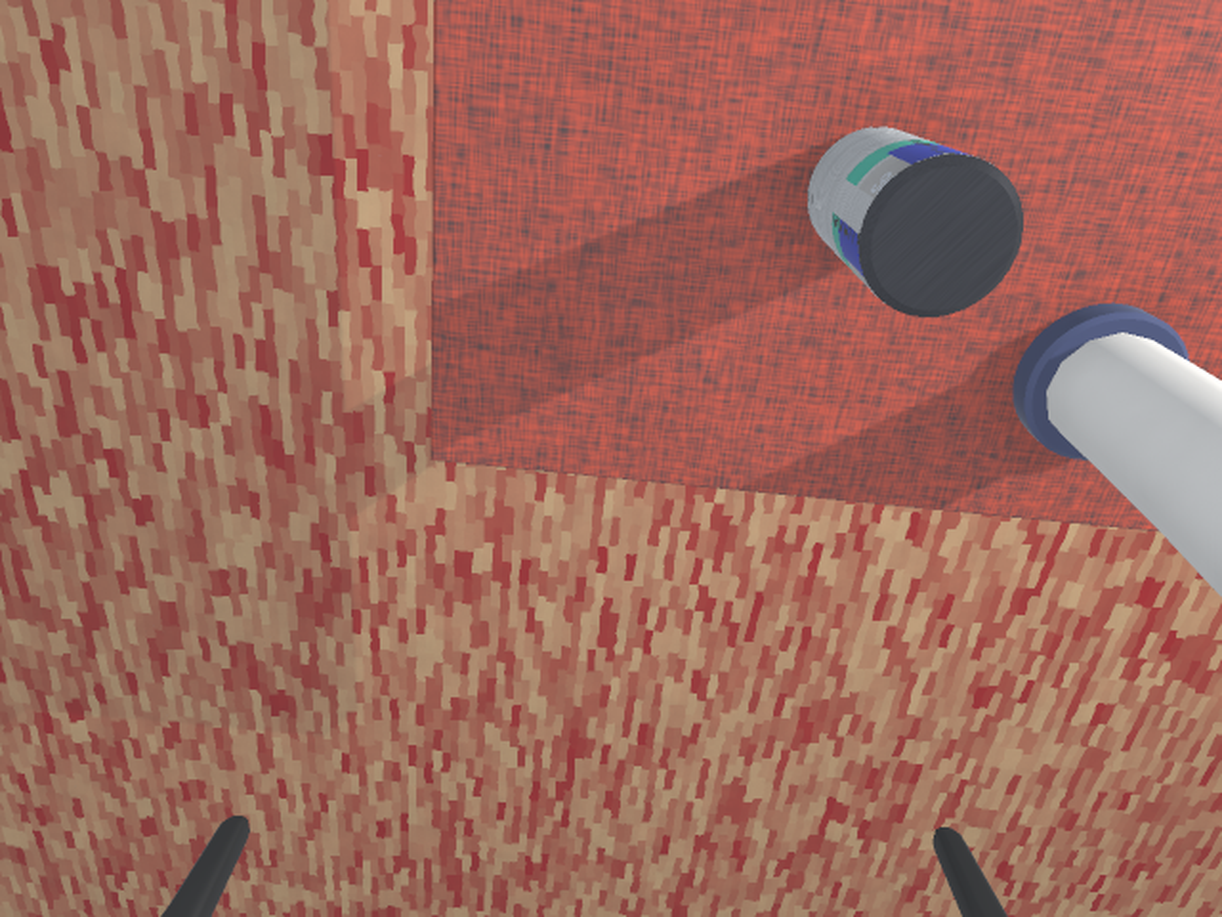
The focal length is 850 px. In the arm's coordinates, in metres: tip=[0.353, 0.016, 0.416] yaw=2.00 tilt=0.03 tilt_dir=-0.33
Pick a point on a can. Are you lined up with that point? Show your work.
Can: at (915, 220)
Going straight down, the gripper lands at: (620, 246)
Error right in the image ~ 0.119 m
Error up in the image ~ 0.040 m
Image right, in the arm's axes = (cos(yaw), sin(yaw)) = (cos(2.00), sin(2.00)) = (-0.416, 0.909)
Image up, in the arm's axes = (-sin(yaw), cos(yaw)) = (-0.909, -0.416)
Move = error right * image right + error up * image up = 0.119 * (-0.416, 0.909) + 0.040 * (-0.909, -0.416) = (-0.086, 0.092) m
Goal = tip + move = (0.353, 0.016) + (-0.086, 0.092) = (0.267, 0.108) m
Length of the move = sqrt((-0.086)**2 + 0.092**2) = 0.126 m
Lined up (within 0.02 m)? 0.126 >= 0.02, so no
